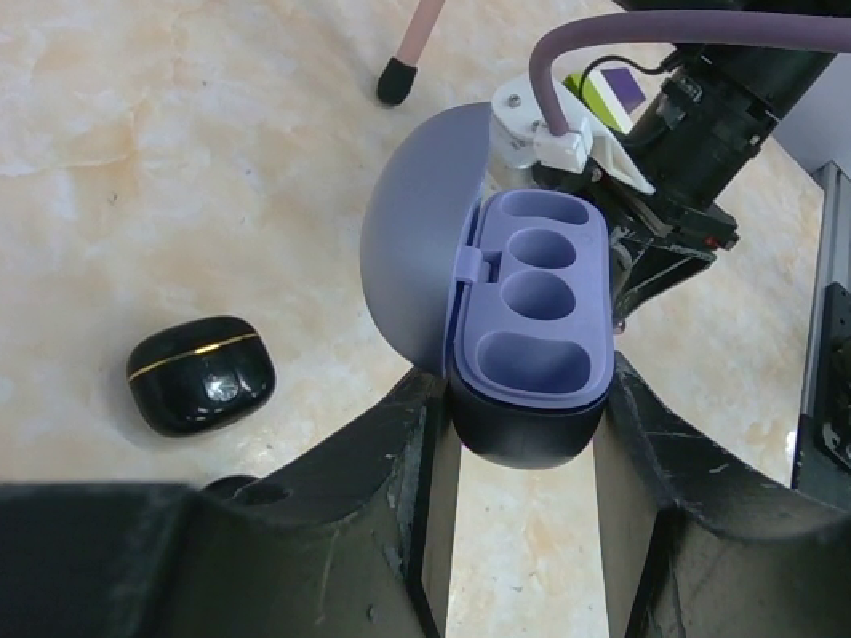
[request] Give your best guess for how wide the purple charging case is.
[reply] I'd say 6.1 centimetres.
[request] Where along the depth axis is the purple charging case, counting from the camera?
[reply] Looks like 11.9 centimetres.
